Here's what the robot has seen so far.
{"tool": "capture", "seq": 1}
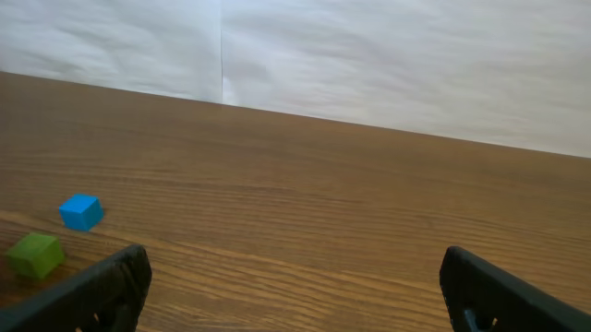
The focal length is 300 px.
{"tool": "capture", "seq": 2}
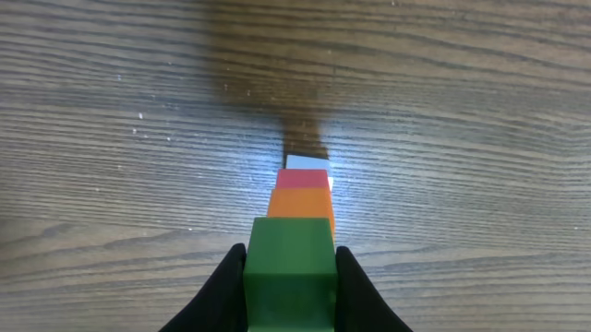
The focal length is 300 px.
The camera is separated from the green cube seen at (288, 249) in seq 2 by 9 cm.
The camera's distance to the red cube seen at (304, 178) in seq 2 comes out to 15 cm.
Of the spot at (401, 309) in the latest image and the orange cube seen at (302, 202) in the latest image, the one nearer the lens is the orange cube seen at (302, 202) in the latest image.
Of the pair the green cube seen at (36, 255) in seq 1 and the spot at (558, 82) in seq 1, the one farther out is the spot at (558, 82) in seq 1.
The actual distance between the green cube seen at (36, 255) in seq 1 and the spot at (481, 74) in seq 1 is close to 67 cm.
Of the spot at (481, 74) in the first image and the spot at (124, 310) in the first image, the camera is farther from the spot at (481, 74) in the first image.
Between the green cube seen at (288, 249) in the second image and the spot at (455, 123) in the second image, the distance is 14 cm.
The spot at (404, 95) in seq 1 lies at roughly 58 cm from the camera.
